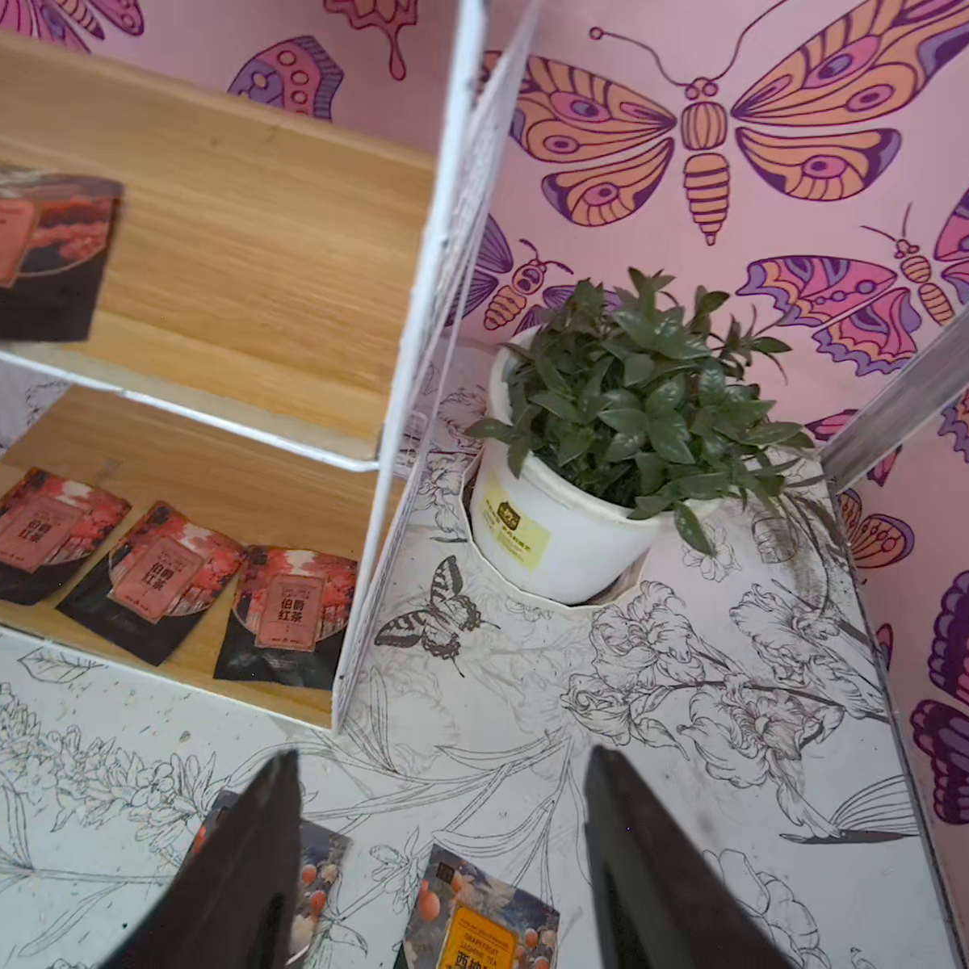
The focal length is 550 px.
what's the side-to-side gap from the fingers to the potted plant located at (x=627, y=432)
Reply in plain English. 9.0 cm to the right, more or less.
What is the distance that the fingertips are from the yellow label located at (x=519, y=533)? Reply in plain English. Approximately 28.4 cm.
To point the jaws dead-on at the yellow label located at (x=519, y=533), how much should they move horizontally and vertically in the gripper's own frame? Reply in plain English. Go 4.9 cm to the right and 11.2 cm down.
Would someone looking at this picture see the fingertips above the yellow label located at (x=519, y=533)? No.
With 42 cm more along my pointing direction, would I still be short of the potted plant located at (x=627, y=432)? No.
